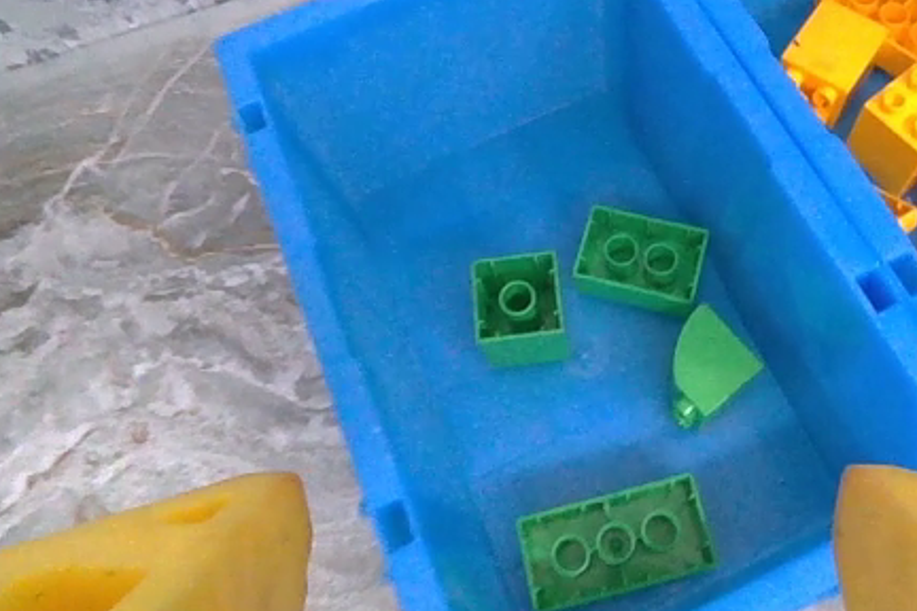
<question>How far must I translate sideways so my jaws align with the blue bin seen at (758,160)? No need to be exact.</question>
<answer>Right 6 cm.</answer>
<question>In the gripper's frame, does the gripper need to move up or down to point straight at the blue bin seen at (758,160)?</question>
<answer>Down.</answer>
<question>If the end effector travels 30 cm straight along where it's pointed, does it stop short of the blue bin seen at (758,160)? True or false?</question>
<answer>False.</answer>
